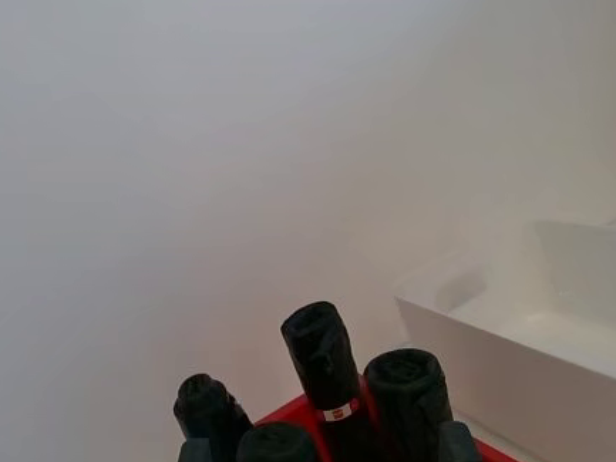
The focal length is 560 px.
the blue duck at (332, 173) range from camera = not in the image
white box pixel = (555, 387)
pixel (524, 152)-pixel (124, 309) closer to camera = pixel (124, 309)
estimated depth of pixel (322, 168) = 56cm
